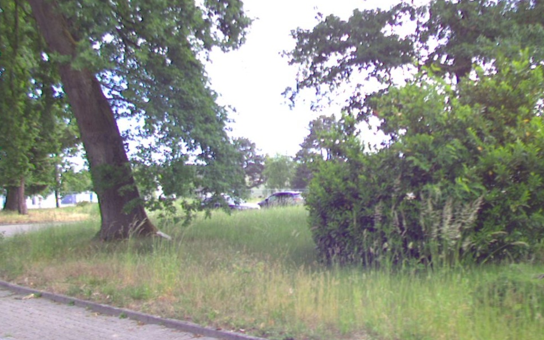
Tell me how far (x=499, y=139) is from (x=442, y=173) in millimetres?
1305

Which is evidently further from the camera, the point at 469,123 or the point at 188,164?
the point at 188,164

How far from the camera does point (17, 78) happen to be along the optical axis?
2125 cm

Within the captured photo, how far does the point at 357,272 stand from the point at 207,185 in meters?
5.05

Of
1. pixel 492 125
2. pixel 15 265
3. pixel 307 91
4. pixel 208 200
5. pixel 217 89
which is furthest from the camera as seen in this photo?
pixel 307 91

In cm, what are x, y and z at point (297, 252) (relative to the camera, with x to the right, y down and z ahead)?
(57, 175, 1227)

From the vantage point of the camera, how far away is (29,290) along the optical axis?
28.5ft

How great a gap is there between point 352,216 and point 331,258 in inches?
49.8

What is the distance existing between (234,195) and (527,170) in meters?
6.56

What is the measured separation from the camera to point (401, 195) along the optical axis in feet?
33.9

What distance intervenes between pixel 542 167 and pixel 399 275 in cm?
303

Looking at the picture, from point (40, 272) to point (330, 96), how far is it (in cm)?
1675

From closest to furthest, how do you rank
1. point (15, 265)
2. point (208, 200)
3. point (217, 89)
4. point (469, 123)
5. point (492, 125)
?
point (469, 123) → point (492, 125) → point (15, 265) → point (208, 200) → point (217, 89)

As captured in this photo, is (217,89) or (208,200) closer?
(208,200)

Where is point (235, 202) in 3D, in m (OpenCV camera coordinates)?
(-0.80, 0.74, 12.88)

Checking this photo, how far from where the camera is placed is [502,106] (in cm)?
981

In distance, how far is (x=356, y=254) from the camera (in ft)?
32.5

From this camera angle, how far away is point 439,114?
9278mm

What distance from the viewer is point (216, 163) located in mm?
13263

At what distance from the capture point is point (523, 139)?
9.29 meters

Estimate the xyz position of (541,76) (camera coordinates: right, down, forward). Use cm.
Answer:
(458, -153, 942)

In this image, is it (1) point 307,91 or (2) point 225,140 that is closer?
(2) point 225,140

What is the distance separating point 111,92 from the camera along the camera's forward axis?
1454cm
